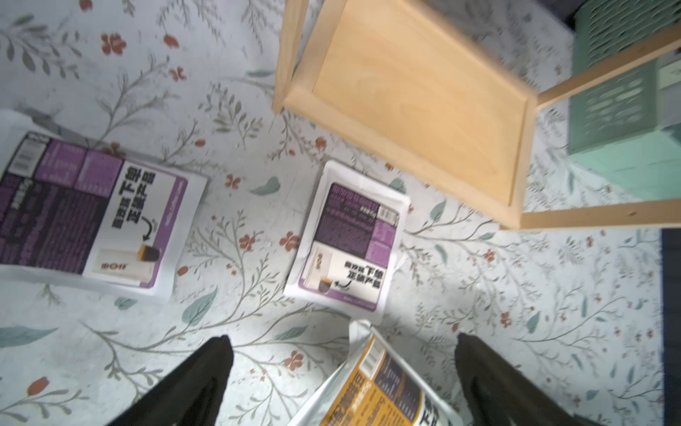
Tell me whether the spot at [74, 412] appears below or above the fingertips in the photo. below
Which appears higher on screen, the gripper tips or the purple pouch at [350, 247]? the purple pouch at [350, 247]
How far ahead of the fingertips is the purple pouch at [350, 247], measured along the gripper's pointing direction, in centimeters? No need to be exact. 12 centimeters
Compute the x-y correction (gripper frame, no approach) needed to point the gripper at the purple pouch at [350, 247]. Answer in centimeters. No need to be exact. right 1 centimeter, down 4 centimeters
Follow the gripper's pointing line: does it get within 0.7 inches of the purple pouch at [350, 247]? no
